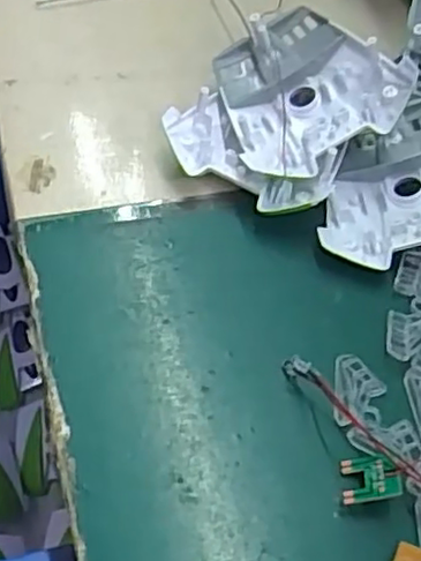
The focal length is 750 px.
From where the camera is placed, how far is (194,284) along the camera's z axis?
1.305 feet

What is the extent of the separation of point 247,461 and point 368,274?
12.7cm

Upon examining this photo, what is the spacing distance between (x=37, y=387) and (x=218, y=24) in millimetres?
402

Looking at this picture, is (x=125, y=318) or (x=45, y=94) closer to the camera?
(x=125, y=318)

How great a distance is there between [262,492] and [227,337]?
8.3 centimetres

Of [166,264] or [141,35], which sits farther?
[141,35]

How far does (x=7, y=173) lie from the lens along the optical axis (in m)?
0.43

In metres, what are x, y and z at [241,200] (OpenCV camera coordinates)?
(0.018, -0.045, 0.425)

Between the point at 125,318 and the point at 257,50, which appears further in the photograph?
the point at 257,50

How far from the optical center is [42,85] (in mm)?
472

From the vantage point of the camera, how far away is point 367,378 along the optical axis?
37.0cm

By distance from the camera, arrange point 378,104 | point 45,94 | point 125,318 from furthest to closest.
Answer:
1. point 45,94
2. point 378,104
3. point 125,318

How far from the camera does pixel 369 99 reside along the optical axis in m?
0.42

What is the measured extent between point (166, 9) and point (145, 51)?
0.162 feet

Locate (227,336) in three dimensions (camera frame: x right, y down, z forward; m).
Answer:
(0.009, 0.029, 0.383)

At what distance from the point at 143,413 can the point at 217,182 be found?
0.15m

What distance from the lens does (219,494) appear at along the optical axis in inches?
13.16

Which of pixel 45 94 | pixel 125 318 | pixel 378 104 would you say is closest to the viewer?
pixel 125 318

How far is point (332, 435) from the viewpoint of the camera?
356mm

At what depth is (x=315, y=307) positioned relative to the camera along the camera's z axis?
15.63 inches

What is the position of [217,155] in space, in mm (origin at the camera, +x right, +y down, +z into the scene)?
(4, -71, 429)

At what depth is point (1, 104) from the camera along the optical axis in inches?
18.11

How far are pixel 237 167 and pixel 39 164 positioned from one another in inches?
4.42
